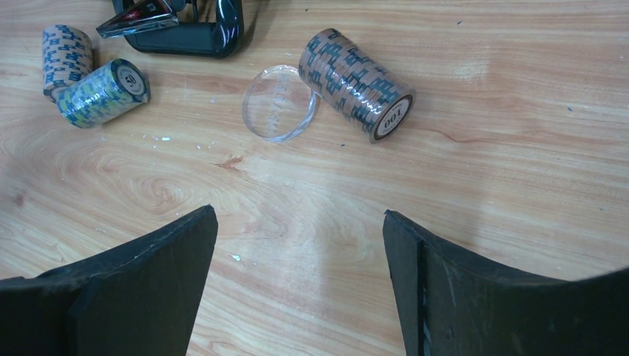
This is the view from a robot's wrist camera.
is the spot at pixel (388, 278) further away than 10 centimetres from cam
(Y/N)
Y.
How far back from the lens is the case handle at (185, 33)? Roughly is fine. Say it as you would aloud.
Twenty-six centimetres.
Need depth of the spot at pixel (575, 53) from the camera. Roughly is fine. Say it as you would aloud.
Eighteen centimetres.
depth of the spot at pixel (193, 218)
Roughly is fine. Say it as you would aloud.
Thirteen centimetres.
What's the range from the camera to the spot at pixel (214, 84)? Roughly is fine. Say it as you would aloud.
Twenty-seven centimetres.
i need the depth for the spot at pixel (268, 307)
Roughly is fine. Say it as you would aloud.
Twenty-one centimetres.
